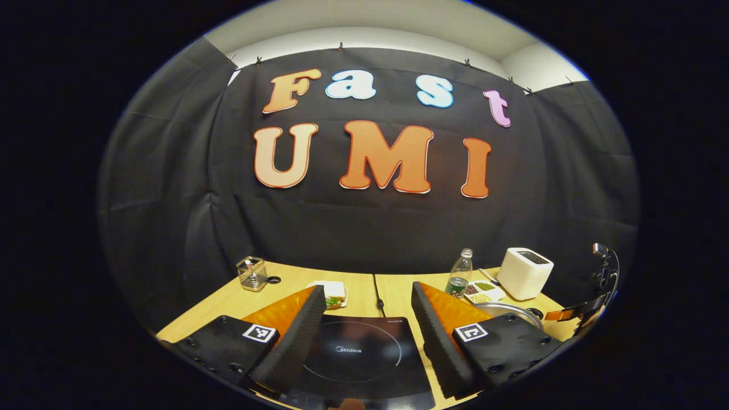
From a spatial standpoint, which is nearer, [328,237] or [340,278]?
[340,278]

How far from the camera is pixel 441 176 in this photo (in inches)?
27.94

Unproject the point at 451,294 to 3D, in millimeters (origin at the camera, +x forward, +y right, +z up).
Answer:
(392, 236, -263)

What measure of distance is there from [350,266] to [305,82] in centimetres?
108.0

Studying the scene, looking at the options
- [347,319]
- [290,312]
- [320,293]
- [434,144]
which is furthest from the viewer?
[434,144]

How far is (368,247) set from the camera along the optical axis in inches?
29.02

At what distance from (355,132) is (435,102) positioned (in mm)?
428

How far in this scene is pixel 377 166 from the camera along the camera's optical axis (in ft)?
2.30

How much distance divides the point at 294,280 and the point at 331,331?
0.33 metres

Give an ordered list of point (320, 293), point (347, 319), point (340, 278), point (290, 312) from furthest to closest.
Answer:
1. point (340, 278)
2. point (347, 319)
3. point (320, 293)
4. point (290, 312)

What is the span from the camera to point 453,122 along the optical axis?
2.242ft

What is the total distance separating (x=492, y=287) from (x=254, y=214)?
1064 mm

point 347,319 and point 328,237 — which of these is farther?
point 328,237

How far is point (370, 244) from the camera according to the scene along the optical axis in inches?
28.96

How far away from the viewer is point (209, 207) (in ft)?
2.06

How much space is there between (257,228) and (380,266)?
602 millimetres

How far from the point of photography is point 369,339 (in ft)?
0.92

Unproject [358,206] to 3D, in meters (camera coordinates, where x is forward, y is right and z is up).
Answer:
(0.723, -0.020, 0.003)

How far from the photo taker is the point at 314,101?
0.70 m

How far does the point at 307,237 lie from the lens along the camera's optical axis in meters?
0.74

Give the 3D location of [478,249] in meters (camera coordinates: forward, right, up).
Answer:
(0.735, 0.556, -0.234)

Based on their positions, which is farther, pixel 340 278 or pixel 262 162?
pixel 262 162

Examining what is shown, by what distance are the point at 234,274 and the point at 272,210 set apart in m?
0.45
